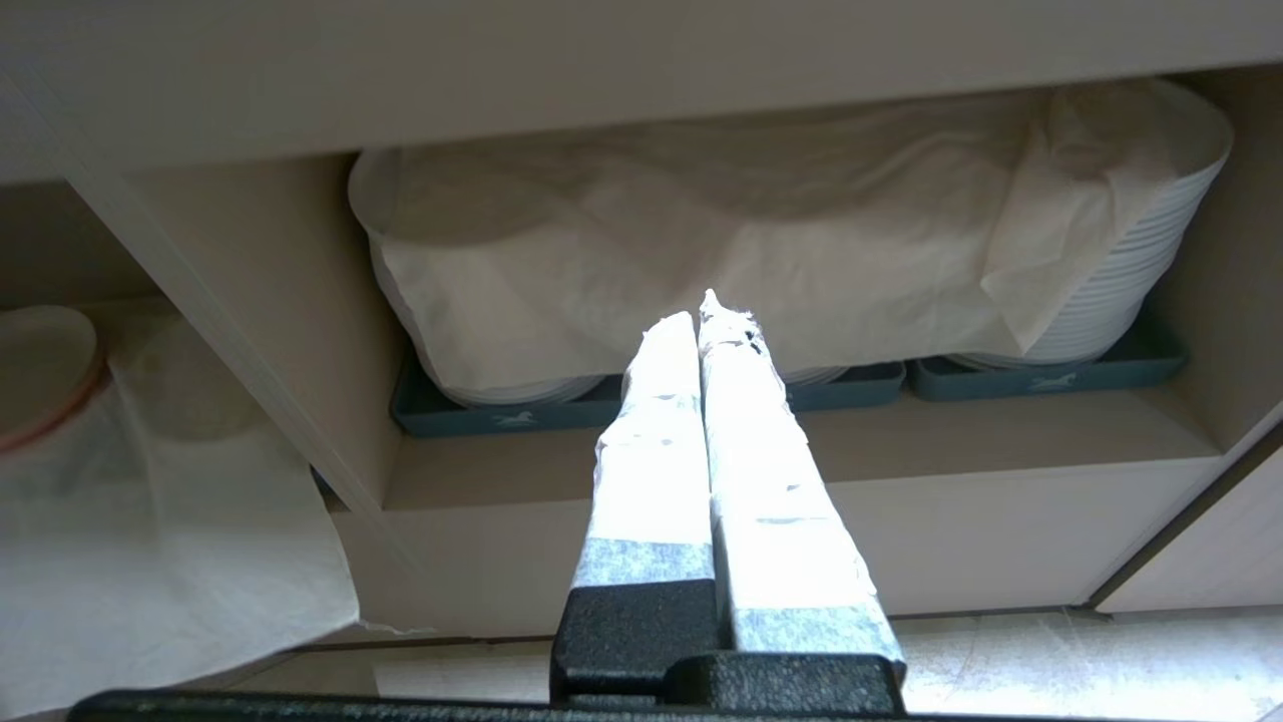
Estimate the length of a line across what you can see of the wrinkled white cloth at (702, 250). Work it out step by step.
True span ≈ 61.2 cm
Edge pixels: (379, 279), (1144, 211)
Apparent span = sqrt((1144 - 379)^2 + (279 - 211)^2) = 768 px
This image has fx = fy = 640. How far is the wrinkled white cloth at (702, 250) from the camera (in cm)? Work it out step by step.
Distance from the camera = focal length * true span / apparent span = 640 * 61.2 / 768 = 51.0 cm
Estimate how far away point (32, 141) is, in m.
0.33
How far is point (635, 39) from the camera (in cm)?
29.2
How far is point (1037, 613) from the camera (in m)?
0.87
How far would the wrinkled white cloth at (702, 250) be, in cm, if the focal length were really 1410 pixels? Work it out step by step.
Distance from the camera = focal length * true span / apparent span = 1410 * 61.2 / 768 = 112.4 cm
